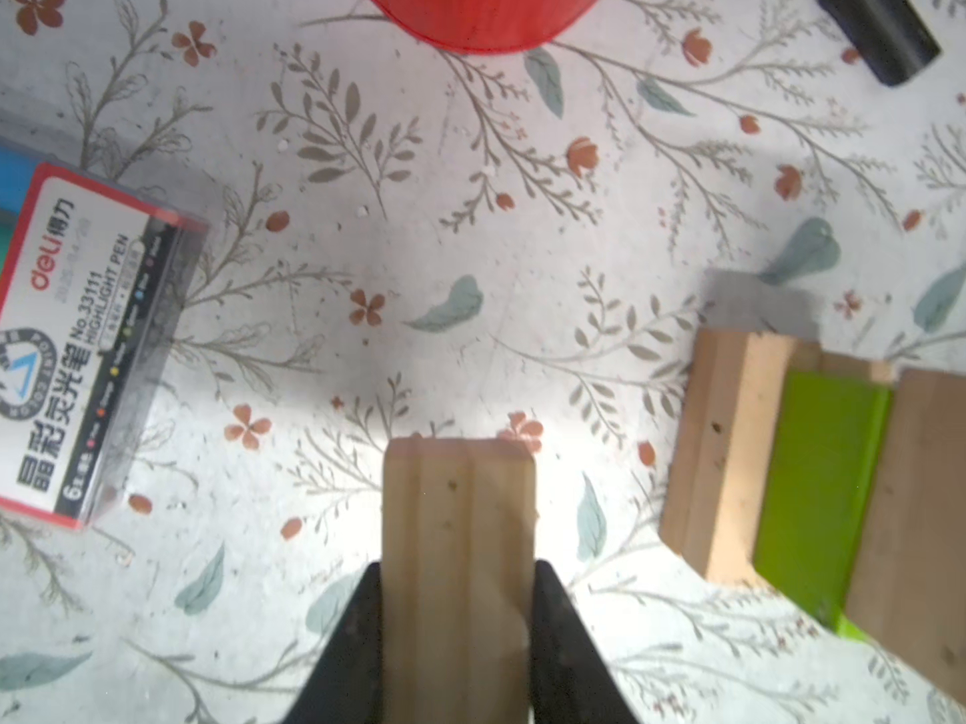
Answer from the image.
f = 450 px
Mirror the photo across its vertical centre line. From the pale grooved wood block located at (458, 503), which way is the lime green block located at (832, 422) now, right or left?

Left

If depth is the z coordinate along the optical axis, pointing away from the lens, is the depth of the pale grooved wood block located at (458, 503) lower than that of the lime green block located at (832, 422)?

Yes

If this photo were rotated 90 degrees counterclockwise, would the pale grooved wood block located at (458, 503) end up below or above the lime green block located at (832, 422)?

Below

